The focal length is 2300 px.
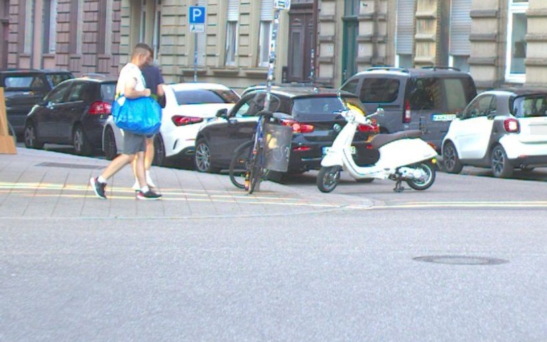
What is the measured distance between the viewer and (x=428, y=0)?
51.0 meters

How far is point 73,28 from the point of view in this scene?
7373 centimetres

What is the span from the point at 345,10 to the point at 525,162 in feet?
51.7

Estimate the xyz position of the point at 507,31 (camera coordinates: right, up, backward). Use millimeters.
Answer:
(4820, 2859, -47196)

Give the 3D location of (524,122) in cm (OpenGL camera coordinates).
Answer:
(427, 81, -3906)

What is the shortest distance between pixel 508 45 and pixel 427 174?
1564cm

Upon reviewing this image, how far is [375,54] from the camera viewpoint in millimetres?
53270

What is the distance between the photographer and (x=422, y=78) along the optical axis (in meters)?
42.7

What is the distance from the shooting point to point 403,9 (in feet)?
170

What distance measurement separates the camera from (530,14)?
46.9 meters

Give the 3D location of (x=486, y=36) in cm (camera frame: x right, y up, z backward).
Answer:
(450, 281, -4852)

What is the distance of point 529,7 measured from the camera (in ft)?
154

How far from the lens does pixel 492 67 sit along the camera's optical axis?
47754 mm

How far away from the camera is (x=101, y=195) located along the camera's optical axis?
1068 inches

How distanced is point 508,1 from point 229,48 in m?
15.1
